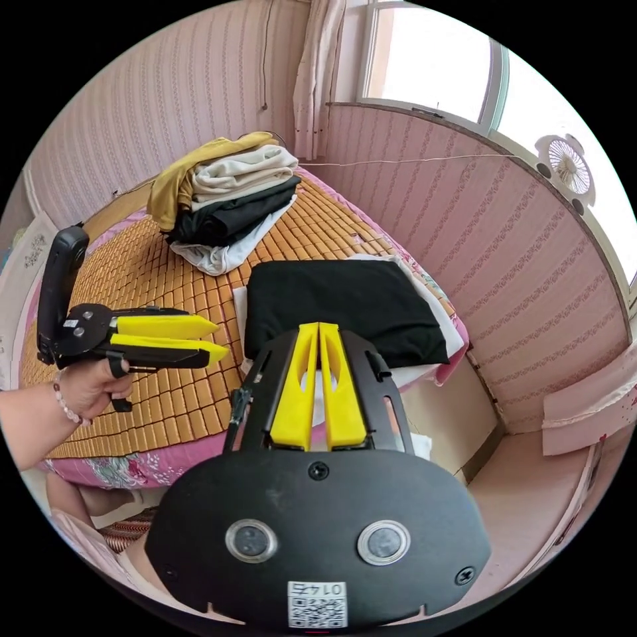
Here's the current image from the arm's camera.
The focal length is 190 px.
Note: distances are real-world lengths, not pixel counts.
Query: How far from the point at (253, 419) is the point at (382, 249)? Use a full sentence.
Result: distance from the point at (382, 249) to the point at (253, 419) is roughly 44.0 centimetres
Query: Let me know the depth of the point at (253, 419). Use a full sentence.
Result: Relative to the camera, the point at (253, 419) sits at a depth of 6.2 centimetres.
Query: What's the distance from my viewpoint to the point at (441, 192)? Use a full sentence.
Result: The point at (441, 192) sits 64.5 centimetres from the camera.
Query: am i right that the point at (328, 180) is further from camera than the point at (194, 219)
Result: yep
